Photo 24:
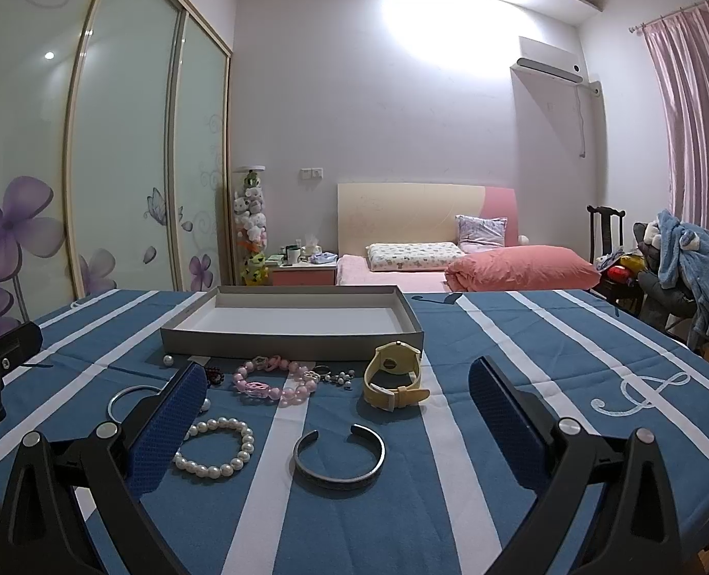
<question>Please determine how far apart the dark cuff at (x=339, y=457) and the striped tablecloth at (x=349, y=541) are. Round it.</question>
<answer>8 cm</answer>
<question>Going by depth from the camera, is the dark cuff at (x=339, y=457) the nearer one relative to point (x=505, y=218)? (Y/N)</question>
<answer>Y</answer>
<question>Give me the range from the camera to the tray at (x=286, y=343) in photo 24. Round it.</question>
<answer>The camera is 35 cm from the tray at (x=286, y=343) in photo 24.</answer>
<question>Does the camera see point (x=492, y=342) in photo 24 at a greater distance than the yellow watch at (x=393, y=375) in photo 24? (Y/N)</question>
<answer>Y</answer>
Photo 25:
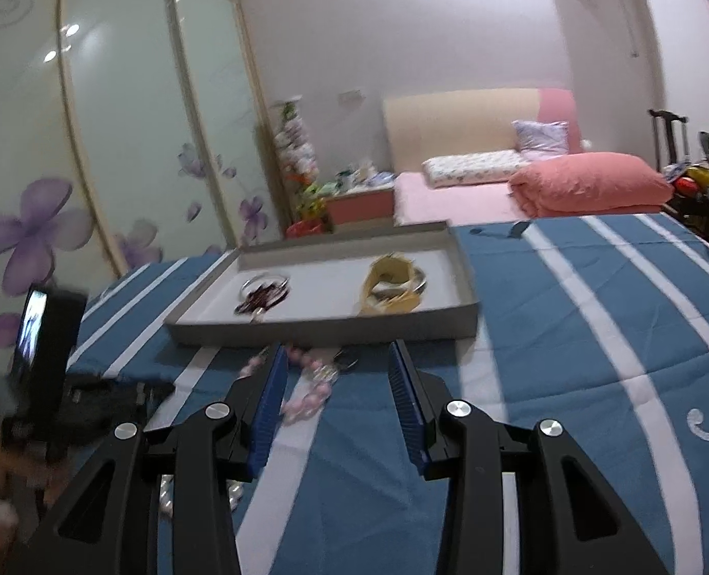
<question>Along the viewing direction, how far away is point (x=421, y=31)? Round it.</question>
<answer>Maybe 162 cm.</answer>
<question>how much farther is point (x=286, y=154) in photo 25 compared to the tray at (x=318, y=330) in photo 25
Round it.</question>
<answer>177 cm.</answer>
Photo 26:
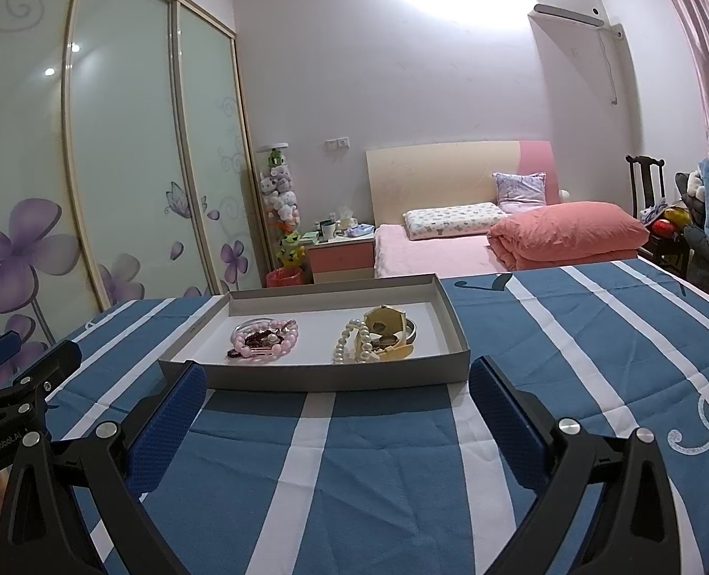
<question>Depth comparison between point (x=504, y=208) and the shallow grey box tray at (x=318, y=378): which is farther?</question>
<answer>Probably point (x=504, y=208).</answer>
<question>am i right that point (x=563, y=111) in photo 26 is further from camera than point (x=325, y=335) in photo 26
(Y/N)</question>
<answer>Y</answer>
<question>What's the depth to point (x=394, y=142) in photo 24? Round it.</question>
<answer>Close to 225 cm.</answer>
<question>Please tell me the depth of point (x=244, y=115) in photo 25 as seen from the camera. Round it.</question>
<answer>Depth: 183 cm.</answer>
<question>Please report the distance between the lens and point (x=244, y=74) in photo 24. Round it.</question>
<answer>Point (x=244, y=74) in photo 24 sits about 206 cm away.</answer>
